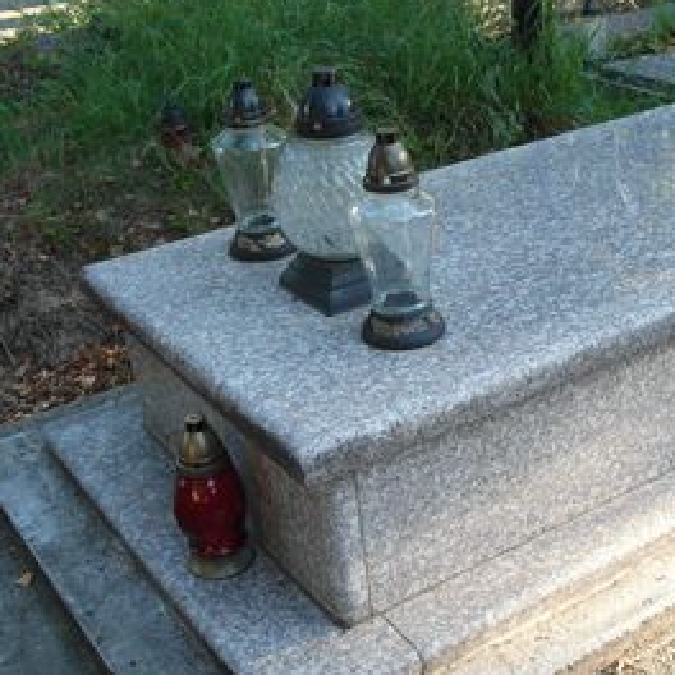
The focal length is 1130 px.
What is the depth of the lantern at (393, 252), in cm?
165.5
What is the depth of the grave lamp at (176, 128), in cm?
380.1
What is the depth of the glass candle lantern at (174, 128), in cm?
380.1
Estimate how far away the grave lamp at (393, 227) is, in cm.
165.5
